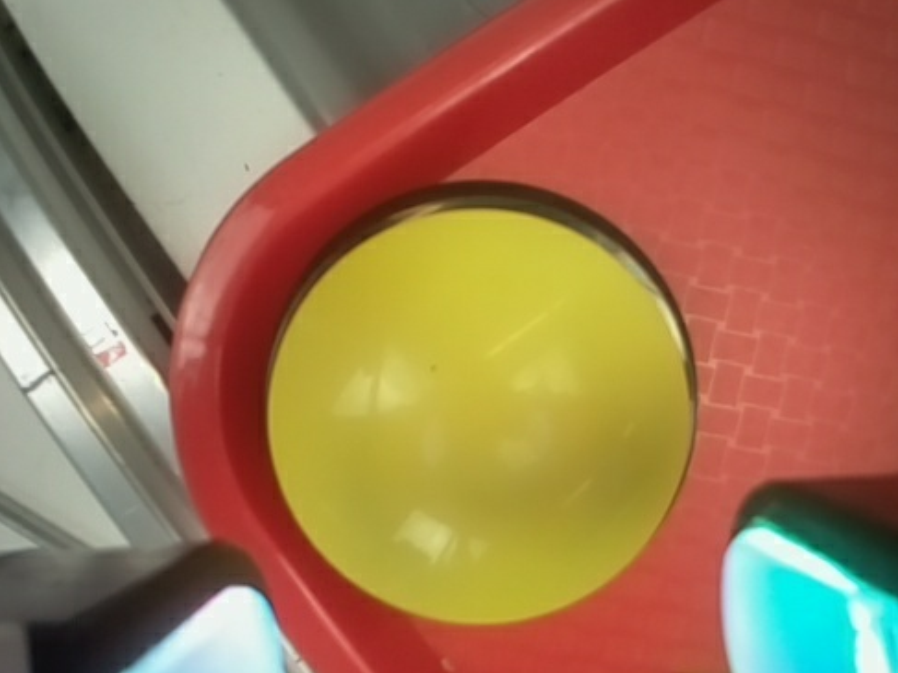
* **the yellow button seen at (484, 388) width, estimated:** 6.8 centimeters
* **the red tray vs the yellow button seen at (484, 388) nearer:** the yellow button
* **real distance the yellow button seen at (484, 388) to the red tray seen at (847, 117):** 10.2 centimeters
